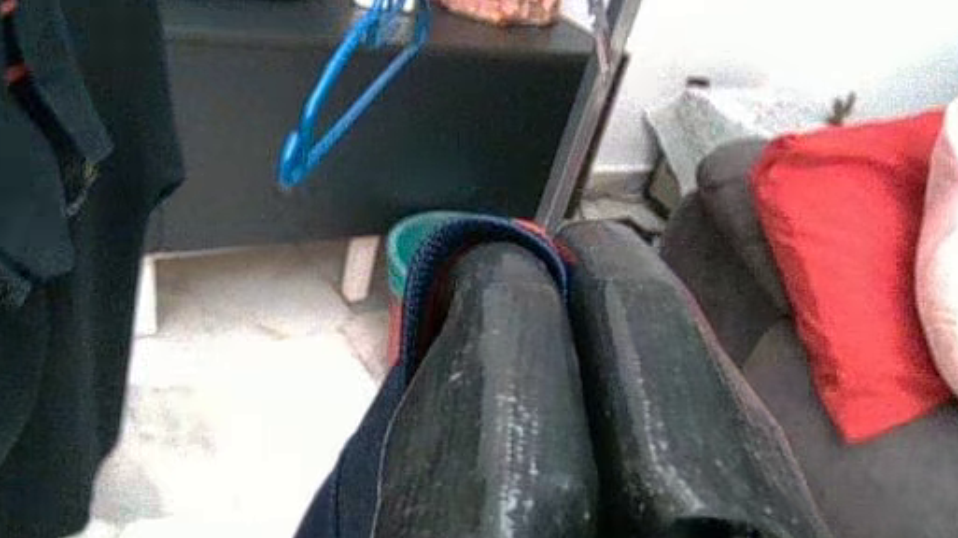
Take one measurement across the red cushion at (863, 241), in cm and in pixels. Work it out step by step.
Actual span ≈ 32.0 cm
Opposite edges: (844, 128), (895, 424)
Apparent span = sqrt((895 - 844)^2 + (424 - 128)^2) = 300 px
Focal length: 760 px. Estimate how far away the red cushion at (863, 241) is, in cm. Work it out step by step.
Depth = focal length * actual span / apparent span = 760 * 32.0 / 300 = 81.1 cm
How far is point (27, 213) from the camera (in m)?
0.48
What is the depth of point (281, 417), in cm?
112.2
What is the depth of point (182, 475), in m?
1.00
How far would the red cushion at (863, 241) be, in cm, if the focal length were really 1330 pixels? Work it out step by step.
Depth = focal length * actual span / apparent span = 1330 * 32.0 / 300 = 141.9 cm
